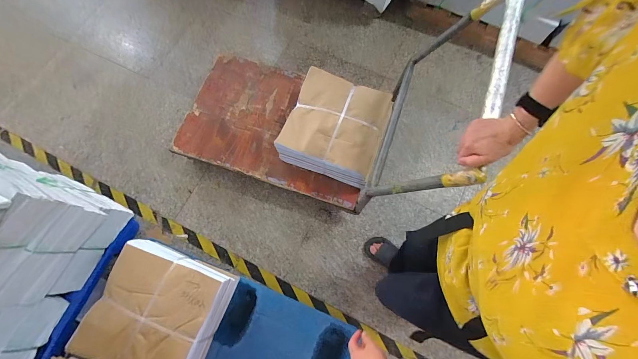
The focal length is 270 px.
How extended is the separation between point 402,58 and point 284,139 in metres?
1.190

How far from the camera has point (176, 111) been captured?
5.165 feet

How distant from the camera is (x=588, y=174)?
0.736ft

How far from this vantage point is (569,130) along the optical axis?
0.842ft

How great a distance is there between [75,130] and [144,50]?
25.27 inches

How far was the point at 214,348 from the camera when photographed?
3.540ft

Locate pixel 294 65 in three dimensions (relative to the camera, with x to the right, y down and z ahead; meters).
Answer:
(-0.160, -0.732, 1.731)

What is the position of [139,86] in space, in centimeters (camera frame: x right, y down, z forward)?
(-109.6, -56.6, 164.9)

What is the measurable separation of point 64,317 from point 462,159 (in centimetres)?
160.0

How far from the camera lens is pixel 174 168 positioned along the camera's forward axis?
4.792 feet

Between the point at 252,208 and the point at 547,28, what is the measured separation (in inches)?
76.95

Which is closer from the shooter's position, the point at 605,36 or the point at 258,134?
the point at 605,36

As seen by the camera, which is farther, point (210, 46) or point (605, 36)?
point (210, 46)

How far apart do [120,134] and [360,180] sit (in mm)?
1372

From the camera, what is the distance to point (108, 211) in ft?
3.685

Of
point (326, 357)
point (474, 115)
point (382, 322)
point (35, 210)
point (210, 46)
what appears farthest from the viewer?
point (210, 46)

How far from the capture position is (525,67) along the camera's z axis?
175.7 cm

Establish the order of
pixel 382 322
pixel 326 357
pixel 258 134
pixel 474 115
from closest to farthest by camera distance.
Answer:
pixel 326 357 < pixel 382 322 < pixel 258 134 < pixel 474 115

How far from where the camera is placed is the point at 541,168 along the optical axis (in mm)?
269

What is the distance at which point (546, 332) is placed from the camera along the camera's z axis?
0.228 m

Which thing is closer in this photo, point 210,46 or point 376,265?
point 376,265

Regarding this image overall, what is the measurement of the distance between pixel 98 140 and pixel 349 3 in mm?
1857

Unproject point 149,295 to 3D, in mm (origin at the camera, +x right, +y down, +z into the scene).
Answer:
(-606, 414, 965)
